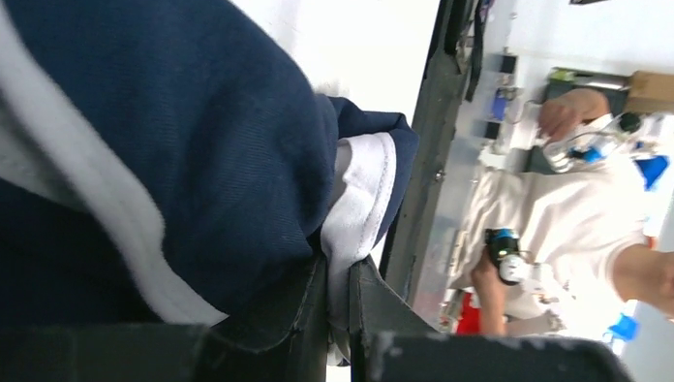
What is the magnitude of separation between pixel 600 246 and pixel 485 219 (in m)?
0.293

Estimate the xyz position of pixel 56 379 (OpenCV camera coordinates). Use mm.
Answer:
(-21, 14, 32)

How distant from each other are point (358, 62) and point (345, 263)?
0.250 ft

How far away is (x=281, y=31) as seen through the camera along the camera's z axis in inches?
4.18

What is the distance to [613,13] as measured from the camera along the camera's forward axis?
1.832 metres

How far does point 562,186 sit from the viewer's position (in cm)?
105.5

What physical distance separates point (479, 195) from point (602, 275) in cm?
36.1

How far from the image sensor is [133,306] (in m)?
0.083

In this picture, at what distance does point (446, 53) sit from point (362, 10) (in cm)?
16.6

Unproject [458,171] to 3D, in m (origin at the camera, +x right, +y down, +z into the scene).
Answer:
(0.152, -0.025, 0.517)

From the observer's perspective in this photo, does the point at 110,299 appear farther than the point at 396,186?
No

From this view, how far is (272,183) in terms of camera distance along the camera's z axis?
0.092 meters

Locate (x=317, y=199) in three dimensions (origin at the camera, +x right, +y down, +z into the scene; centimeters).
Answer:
(-0.5, 0.2, 10.8)

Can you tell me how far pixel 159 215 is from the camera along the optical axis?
76 mm

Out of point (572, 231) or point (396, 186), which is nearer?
point (396, 186)

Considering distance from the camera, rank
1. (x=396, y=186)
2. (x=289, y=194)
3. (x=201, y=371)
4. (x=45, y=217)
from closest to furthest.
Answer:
(x=201, y=371) → (x=45, y=217) → (x=289, y=194) → (x=396, y=186)

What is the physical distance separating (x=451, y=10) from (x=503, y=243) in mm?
833

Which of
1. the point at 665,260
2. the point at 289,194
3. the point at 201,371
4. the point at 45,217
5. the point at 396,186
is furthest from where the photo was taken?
the point at 665,260

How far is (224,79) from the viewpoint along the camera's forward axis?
76 mm

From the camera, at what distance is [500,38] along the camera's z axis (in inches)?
24.21

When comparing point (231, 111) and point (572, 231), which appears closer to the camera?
point (231, 111)

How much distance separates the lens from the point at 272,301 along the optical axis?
3.58 inches

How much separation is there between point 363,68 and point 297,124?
0.257ft
